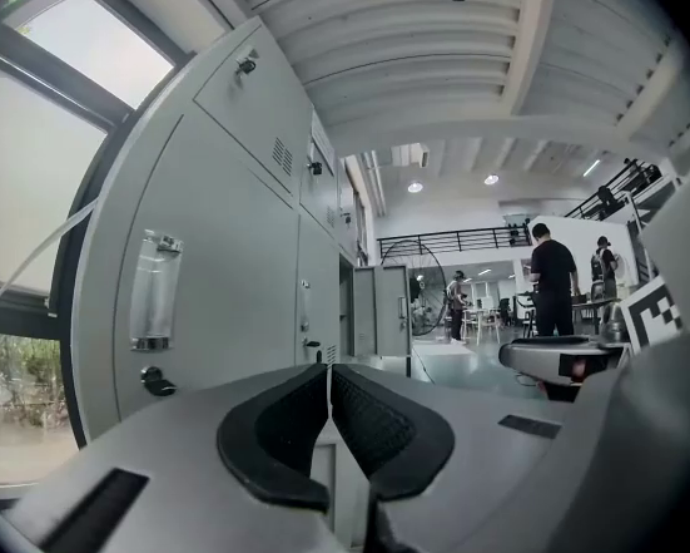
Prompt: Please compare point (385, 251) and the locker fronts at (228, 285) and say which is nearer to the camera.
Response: the locker fronts at (228, 285)

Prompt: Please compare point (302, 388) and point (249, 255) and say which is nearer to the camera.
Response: point (302, 388)

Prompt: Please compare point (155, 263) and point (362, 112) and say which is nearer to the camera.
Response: point (155, 263)

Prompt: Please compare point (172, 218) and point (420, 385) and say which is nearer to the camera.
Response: point (420, 385)

